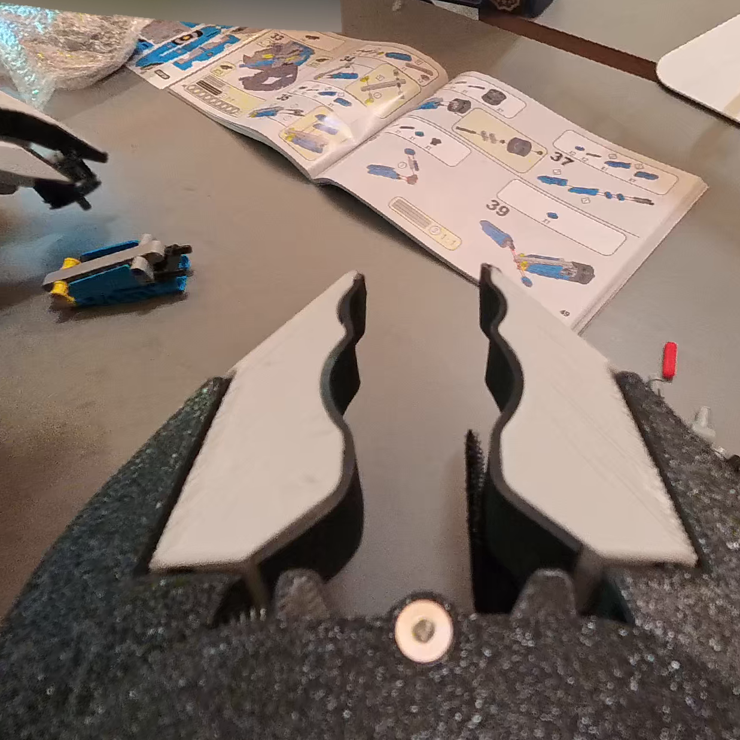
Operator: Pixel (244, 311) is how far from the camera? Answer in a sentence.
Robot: The estimated depth of pixel (244, 311) from the camera is 25.4 cm.
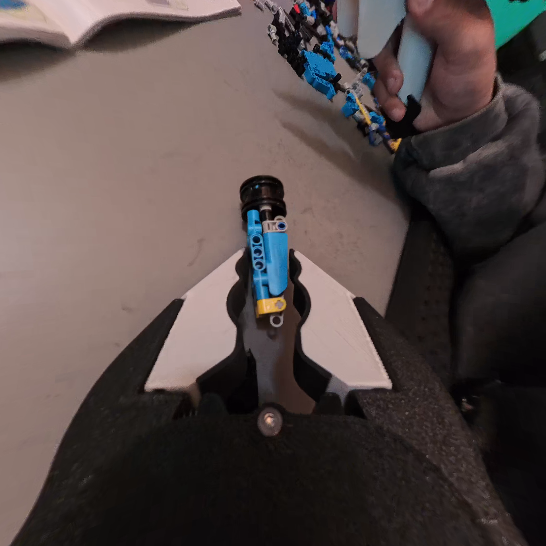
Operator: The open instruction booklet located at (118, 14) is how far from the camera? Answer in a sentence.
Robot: The estimated depth of the open instruction booklet located at (118, 14) from the camera is 13.5 cm.
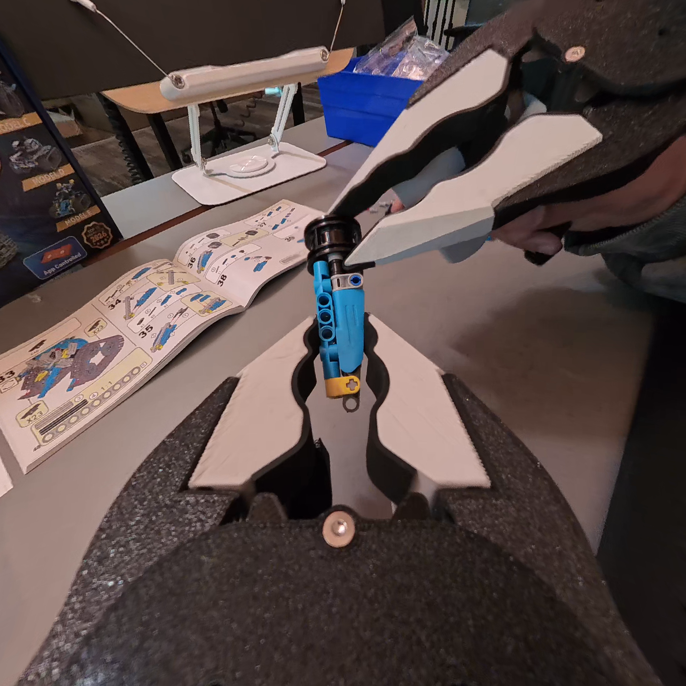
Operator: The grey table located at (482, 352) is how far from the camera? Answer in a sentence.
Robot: The estimated depth of the grey table located at (482, 352) from the camera is 23.1 cm.
